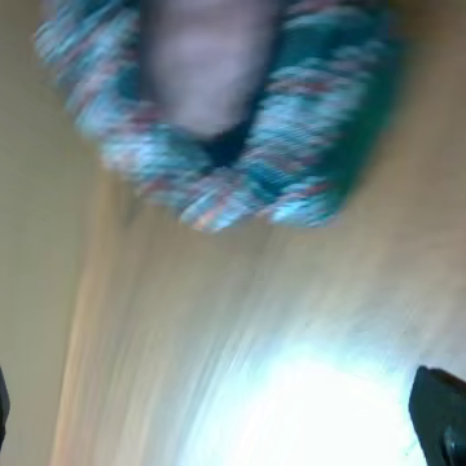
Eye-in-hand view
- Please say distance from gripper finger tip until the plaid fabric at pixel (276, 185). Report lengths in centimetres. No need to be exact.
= 20
